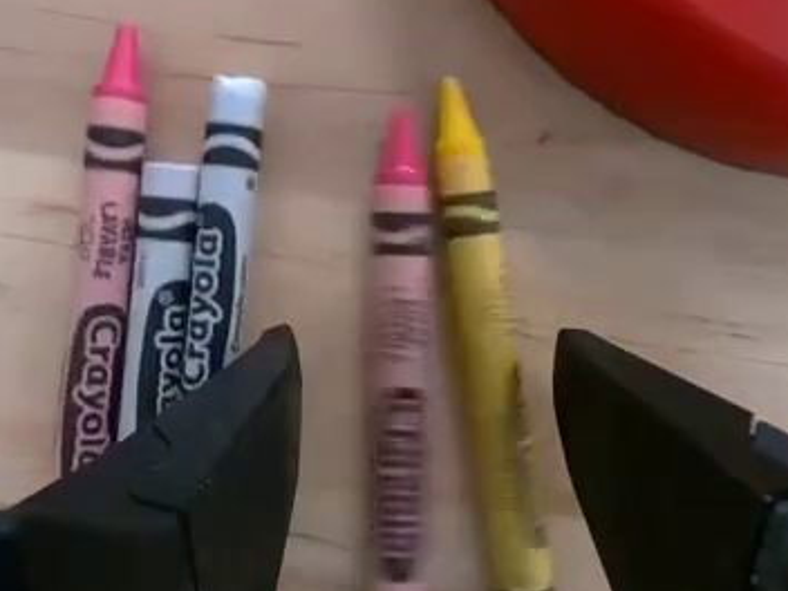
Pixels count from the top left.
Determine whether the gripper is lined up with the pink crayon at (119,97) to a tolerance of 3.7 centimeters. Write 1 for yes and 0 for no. 0
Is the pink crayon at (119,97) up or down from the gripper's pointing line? Up.
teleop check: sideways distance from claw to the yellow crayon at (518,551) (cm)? Right 1.2 centimeters.
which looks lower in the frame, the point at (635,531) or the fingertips The point at (635,531).
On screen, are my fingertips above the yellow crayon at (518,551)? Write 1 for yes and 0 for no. 1.
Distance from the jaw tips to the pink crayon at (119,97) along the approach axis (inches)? 0.6 inches.
